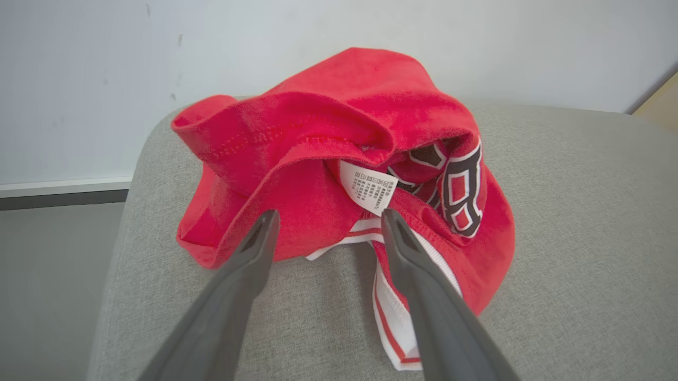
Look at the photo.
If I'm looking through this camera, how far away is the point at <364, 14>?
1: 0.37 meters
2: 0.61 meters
1
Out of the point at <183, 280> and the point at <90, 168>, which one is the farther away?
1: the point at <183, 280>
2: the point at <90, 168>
2
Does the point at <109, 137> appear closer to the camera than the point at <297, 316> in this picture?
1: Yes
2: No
2
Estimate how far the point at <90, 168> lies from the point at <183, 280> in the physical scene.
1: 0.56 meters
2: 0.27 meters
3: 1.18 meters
1
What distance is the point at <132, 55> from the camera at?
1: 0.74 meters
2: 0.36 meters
2
